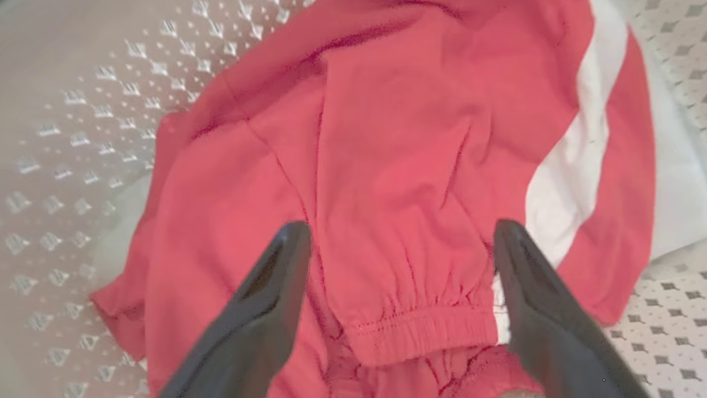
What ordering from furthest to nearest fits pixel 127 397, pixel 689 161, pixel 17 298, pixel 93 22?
pixel 689 161 > pixel 127 397 > pixel 17 298 > pixel 93 22

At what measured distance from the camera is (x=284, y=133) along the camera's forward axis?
0.613 ft

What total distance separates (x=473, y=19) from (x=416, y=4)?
27 mm

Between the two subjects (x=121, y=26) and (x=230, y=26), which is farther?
(x=230, y=26)

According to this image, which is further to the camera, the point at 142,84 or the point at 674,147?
the point at 674,147

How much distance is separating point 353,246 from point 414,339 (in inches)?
1.86

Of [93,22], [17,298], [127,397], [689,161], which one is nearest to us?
[93,22]

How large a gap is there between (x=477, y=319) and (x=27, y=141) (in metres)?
0.17

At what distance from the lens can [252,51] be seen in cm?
18.0

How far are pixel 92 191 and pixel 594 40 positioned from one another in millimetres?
211

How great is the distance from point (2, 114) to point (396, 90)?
125 millimetres

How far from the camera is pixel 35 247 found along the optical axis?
0.527 feet

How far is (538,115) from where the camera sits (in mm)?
201

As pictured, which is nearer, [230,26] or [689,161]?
[230,26]

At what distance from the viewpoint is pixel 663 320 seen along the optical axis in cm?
20.6

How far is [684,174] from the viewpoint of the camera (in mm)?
214

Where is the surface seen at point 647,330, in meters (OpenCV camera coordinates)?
(0.143, 0.065, 0.209)

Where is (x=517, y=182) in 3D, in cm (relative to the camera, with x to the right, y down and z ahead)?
(7.7, -0.8, 21.2)

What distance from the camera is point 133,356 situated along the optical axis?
189 mm

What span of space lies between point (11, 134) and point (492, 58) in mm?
174

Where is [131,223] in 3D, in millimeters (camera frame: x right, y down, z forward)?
(-87, 9, 195)

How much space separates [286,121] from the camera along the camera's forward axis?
0.19 m

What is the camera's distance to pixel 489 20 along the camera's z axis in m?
0.19
